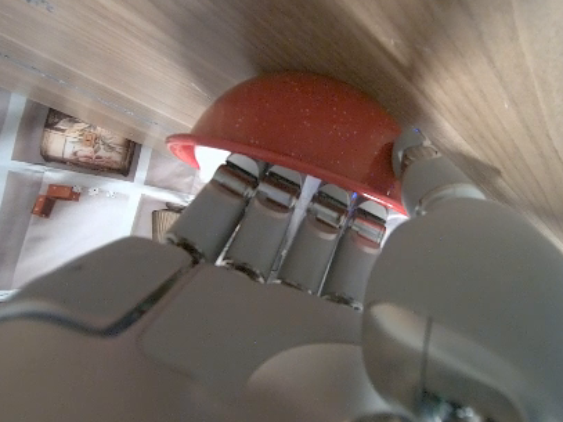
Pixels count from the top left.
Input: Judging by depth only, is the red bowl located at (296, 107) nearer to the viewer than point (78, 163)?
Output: Yes
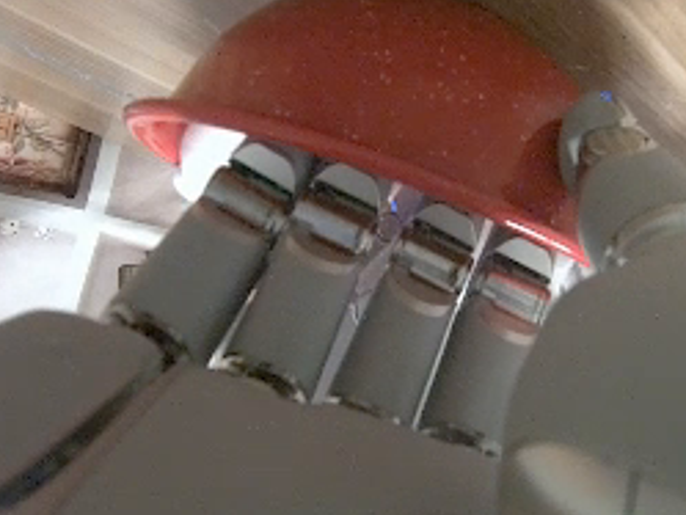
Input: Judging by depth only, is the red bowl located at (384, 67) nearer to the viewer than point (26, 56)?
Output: Yes
